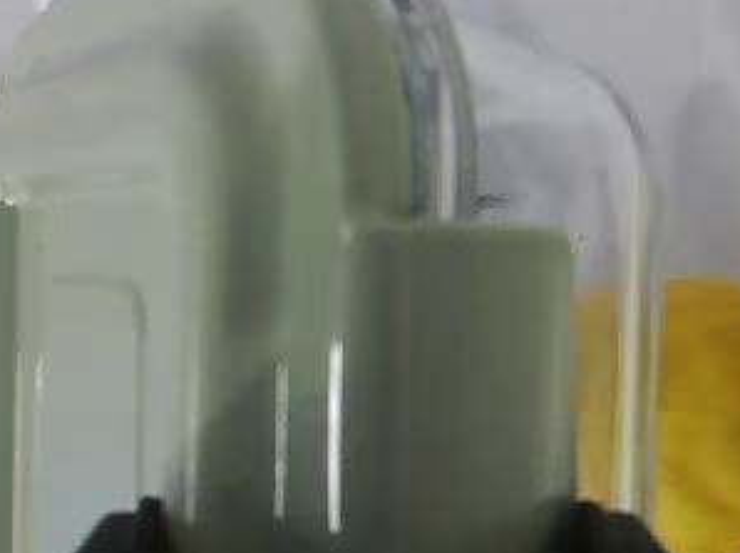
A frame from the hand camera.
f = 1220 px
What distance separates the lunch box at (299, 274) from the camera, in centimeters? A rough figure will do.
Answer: The range from the camera to the lunch box at (299, 274) is 11 centimeters.
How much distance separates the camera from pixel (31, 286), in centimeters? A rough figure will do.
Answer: Pixel (31, 286) appears at a camera distance of 16 centimeters.
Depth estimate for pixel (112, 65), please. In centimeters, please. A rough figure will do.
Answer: The camera sees pixel (112, 65) at a depth of 14 centimeters.
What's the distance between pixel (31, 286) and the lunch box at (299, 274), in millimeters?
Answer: In the real scene, pixel (31, 286) and the lunch box at (299, 274) are separated by 62 millimeters, point to point.
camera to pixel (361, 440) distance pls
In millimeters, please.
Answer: From where the picture was taken, pixel (361, 440) is about 101 millimeters away.
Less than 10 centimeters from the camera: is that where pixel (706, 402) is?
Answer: No.
